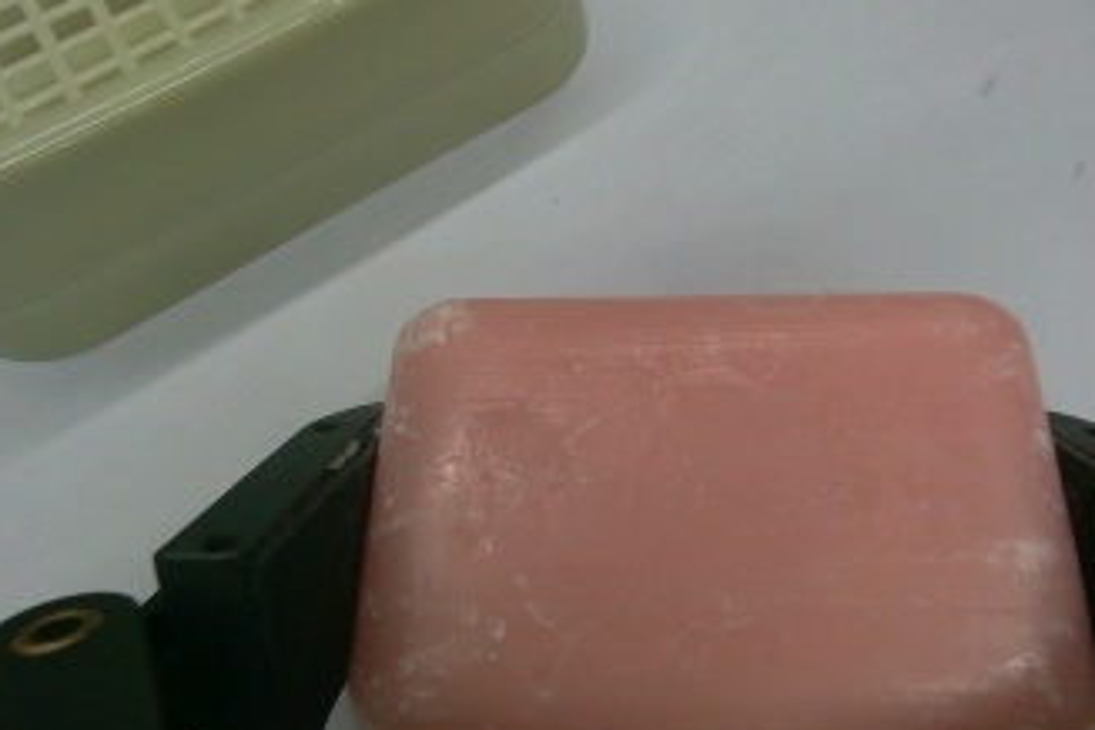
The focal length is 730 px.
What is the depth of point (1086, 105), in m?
0.129
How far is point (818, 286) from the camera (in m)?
0.118
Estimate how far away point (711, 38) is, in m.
0.139
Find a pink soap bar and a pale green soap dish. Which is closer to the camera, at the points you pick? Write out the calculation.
Pink soap bar: at (721, 550), depth ≈ 6.9 cm
Pale green soap dish: at (149, 132), depth ≈ 9.9 cm
Comparison: 6.9 < 9.9
Answer: pink soap bar
